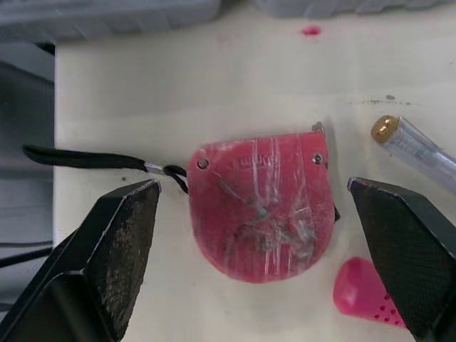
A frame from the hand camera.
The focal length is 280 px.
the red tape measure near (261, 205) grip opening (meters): 0.054
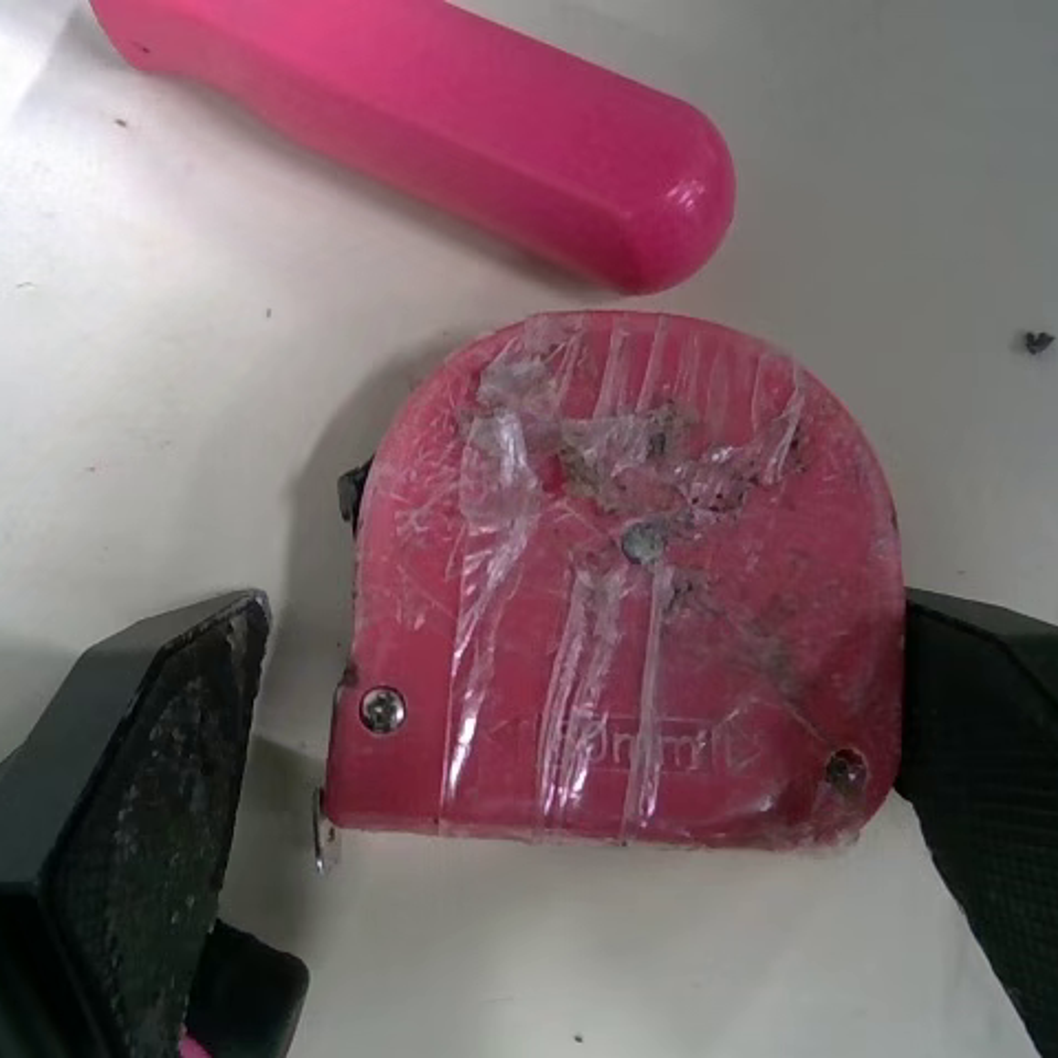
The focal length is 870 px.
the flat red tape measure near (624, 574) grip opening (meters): 0.055
